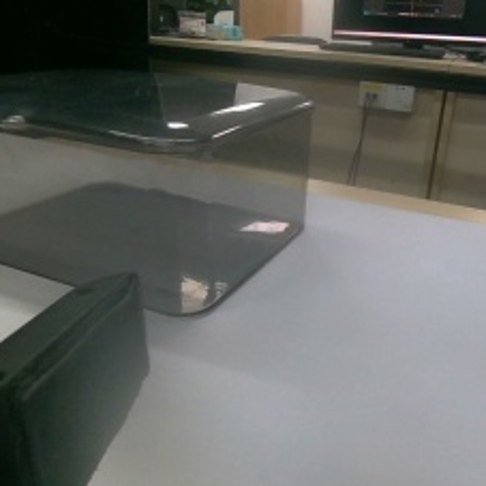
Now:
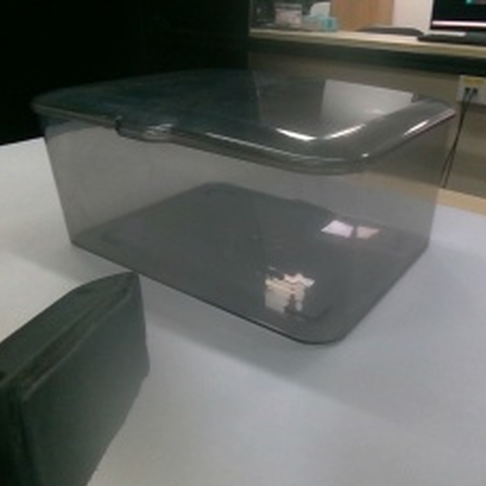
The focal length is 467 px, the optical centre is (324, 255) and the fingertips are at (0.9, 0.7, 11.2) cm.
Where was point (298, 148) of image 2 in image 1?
[151, 132]
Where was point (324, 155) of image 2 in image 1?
[175, 137]
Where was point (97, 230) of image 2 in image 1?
out of view
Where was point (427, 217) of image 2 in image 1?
[299, 202]
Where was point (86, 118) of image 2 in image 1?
out of view
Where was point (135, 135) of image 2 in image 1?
out of view
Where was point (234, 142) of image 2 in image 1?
[89, 129]
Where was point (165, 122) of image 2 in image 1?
[21, 113]
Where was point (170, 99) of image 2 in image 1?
[32, 93]
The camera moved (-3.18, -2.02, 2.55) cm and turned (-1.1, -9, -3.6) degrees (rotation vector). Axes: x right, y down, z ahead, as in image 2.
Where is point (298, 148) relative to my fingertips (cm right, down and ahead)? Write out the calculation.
In image 1: (151, 132)
Lens distortion: small
Without the rotation = (151, 132) rotated by (1.1, 9, 3.6) degrees = (238, 120)
Parallax in x = 238 - 298 = -60 px
Pixels from centre = 238 - 324 = -86 px
Depth = (focal length * move right - pixels from centre * move ahead) / parallax = (467 * (-3.18) - (-86) * 2.55) / (-60) = (-1485.06 - (-219.3)) / (-60) = -1265.76 / (-60) = 21.1 cm
Right of the camera = (x - centre x) * depth / focal length = (298 - 324) * 21.1 / 467 = -1.2 cm
Down from the camera = (y - centre y) * depth / focal length = (148 - 255) * 21.1 / 467 = -4.8 cm
From the fingertips = (right, down, depth) - fingertips = (-1.2, -4.8, 21.1) - (0.9, 0.7, 11.2) = (-2.1, -5.5, 9.9) cm
Between the fingers? no
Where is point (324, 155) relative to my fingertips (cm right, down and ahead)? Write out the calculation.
In image 1: (175, 137)
Lens distortion: small
Without the rotation = (175, 137) rotated by (1.1, 9, 3.6) degrees = (260, 125)
Parallax in x = 260 - 324 = -64 px
Pixels from centre = 260 - 324 = -64 px
Depth = (focal length * move right - pixels from centre * move ahead) / parallax = (467 * (-3.18) - (-64) * 2.55) / (-64) = (-1485.06 - (-163.2)) / (-64) = -1321.86 / (-64) = 20.7 cm
Right of the camera = (x - centre x) * depth / focal length = (324 - 324) * 20.7 / 467 = 0.0 cm
Down from the camera = (y - centre y) * depth / focal length = (155 - 255) * 20.7 / 467 = -4.4 cm
From the fingertips = (right, down, depth) - fingertips = (0.0, -4.4, 20.7) - (0.9, 0.7, 11.2) = (-0.9, -5.1, 9.5) cm
Between the fingers? no
